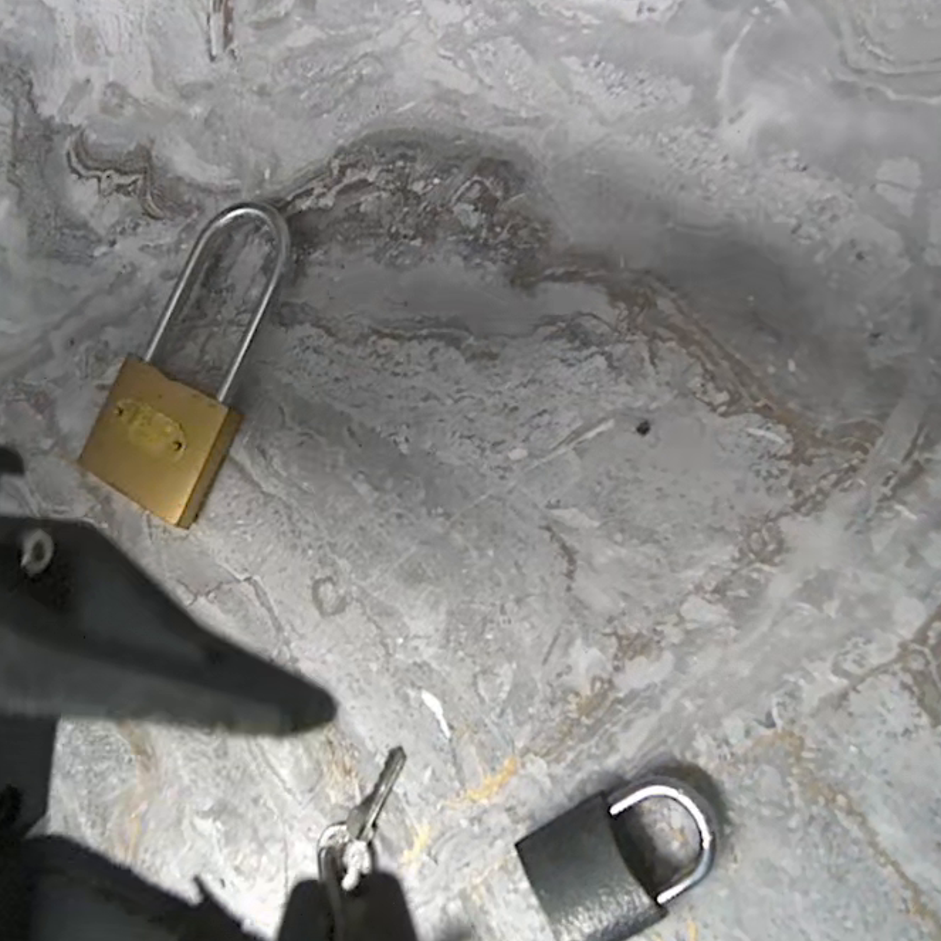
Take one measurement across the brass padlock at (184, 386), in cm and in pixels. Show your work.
Actual span ≈ 11.6 cm
Edge pixels: (131, 499), (271, 207)
Span in pixels = √((271 − 131)² + (499 − 207)²) = 324 px
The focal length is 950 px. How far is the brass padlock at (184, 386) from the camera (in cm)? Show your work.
Depth = focal length × actual span ÷ span in pixels = 950 × 11.6 ÷ 324 = 34.0 cm
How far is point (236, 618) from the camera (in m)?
0.335
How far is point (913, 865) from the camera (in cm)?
22.9
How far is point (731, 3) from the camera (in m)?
0.305
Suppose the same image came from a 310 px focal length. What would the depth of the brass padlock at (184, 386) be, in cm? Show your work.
Depth = focal length × actual span ÷ span in pixels = 310 × 11.6 ÷ 324 = 11.1 cm
